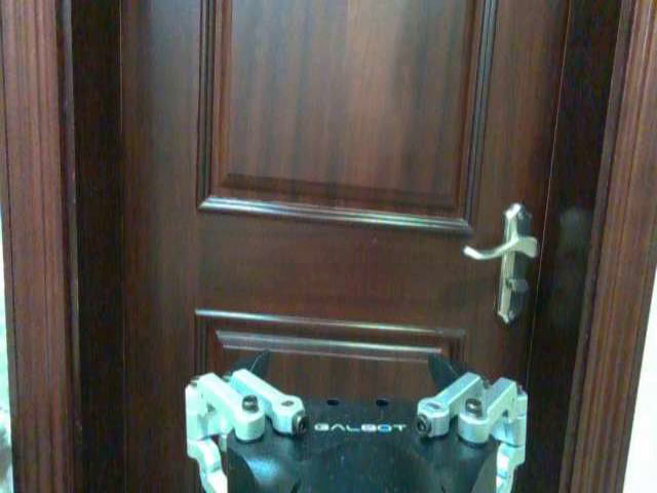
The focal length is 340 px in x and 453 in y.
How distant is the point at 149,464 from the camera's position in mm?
544

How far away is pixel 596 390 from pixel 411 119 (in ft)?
1.245

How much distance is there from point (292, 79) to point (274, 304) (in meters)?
0.261

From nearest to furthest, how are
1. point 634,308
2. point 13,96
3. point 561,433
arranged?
point 13,96, point 634,308, point 561,433

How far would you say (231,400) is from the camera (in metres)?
0.134

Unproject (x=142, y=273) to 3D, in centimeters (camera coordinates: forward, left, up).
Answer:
(51.4, 29.8, -2.8)

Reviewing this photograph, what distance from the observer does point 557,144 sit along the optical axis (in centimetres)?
50.3

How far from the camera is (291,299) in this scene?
52.6 cm

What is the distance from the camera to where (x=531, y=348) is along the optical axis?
535 millimetres

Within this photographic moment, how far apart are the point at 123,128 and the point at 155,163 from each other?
0.192ft

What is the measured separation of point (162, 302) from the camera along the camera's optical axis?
51.9cm

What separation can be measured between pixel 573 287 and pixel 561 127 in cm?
18.1

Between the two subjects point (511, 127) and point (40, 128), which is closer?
point (40, 128)

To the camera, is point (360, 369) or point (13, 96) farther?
point (360, 369)

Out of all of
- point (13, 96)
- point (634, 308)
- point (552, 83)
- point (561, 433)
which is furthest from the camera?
point (552, 83)

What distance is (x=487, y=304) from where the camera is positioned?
537mm

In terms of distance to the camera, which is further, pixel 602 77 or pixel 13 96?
pixel 602 77

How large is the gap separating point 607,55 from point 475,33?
0.168 metres

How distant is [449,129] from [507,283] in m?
0.205

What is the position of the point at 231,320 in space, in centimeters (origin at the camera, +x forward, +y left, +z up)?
(52.6, 16.1, -8.5)

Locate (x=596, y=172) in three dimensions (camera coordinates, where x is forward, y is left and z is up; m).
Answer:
(0.439, -0.353, 0.078)

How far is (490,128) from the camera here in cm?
51.4

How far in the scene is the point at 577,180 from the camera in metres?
0.466
